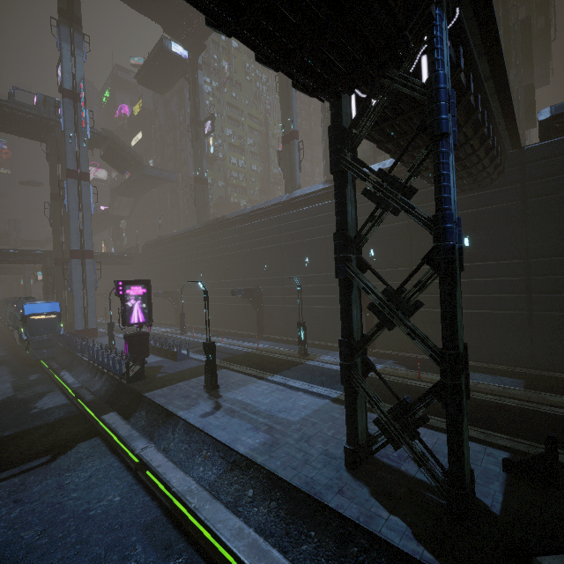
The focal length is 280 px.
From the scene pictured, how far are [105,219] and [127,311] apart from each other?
6361 cm

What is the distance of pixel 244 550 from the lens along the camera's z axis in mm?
6090

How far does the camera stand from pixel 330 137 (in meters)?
7.88

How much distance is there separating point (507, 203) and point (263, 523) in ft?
62.0

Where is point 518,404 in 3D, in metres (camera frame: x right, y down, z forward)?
(9.47, 4.92, 11.28)

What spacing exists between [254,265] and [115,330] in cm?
2200

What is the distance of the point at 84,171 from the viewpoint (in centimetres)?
3250

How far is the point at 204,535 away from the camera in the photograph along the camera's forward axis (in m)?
7.10

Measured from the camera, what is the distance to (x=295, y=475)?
7836 mm

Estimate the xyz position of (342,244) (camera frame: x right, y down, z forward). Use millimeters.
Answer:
(1670, -1036, 7801)

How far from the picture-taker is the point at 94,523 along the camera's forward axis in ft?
25.8

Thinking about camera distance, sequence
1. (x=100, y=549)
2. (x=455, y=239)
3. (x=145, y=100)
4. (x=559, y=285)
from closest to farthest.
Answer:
1. (x=455, y=239)
2. (x=100, y=549)
3. (x=559, y=285)
4. (x=145, y=100)

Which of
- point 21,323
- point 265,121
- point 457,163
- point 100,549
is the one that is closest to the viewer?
point 100,549

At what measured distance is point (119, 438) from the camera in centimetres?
1102

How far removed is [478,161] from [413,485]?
1298 centimetres

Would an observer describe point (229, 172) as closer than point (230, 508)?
No

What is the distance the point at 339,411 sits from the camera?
11445 mm

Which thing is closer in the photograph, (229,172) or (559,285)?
(559,285)

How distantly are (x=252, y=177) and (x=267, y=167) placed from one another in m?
5.41

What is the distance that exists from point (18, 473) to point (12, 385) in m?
14.1

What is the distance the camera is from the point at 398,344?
20172 mm

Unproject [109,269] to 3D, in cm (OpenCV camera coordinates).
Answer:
(-3891, -289, 6369)

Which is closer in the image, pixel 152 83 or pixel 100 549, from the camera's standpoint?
pixel 100 549
